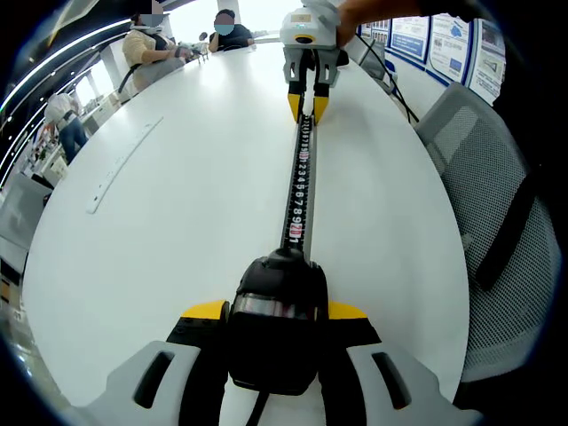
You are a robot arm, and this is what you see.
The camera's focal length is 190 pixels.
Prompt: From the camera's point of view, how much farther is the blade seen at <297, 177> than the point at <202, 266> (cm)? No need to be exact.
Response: 4 cm.

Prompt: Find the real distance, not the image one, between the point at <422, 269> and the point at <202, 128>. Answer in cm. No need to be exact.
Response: 40 cm.

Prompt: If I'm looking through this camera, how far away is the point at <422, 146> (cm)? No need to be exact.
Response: 25 cm.

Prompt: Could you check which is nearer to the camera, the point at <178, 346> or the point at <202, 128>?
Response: The point at <178, 346>.

